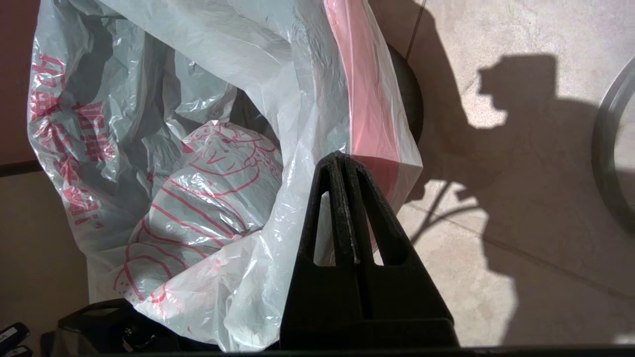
Could you estimate how far the spot at (250, 292) is from the camera? 6.1 in
depth from camera for the new bag at pixel (367, 98) 5.2 in
depth from camera for the spot at (440, 72) 13.4 in
the depth at the spot at (193, 281)? 7.4 in
From where this photo was taken, how far away is the spot at (482, 68)? 12.6 in
From the new bag at pixel (367, 98), how far is the spot at (440, 72)? 9.8 in
Depth order question: does the spot at (519, 304) come after the spot at (588, 30) going away from the camera? Return a boolean. True
What's the as-the-crow-flies distance from the spot at (462, 240) to the spot at (519, 304)? 3.5 in
